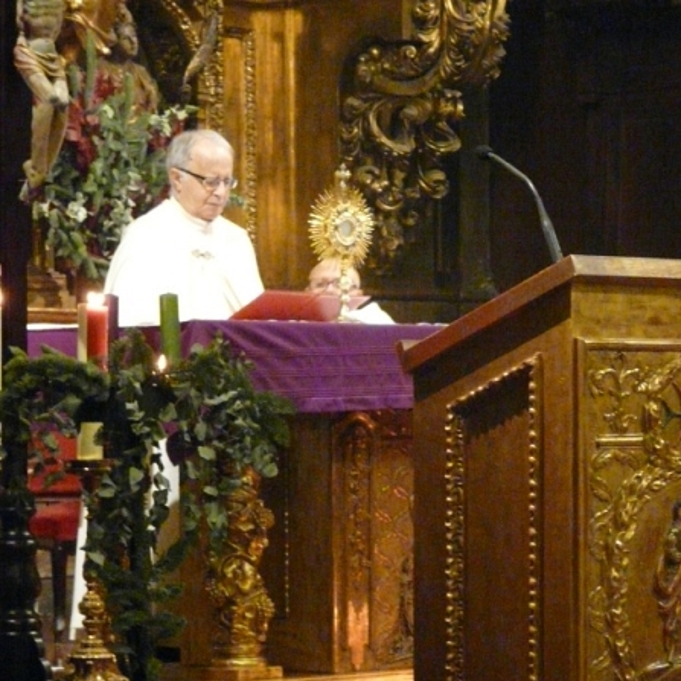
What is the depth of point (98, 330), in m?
10.55
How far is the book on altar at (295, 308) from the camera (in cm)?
1200.8
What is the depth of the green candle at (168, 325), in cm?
1043.0
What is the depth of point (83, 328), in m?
10.60
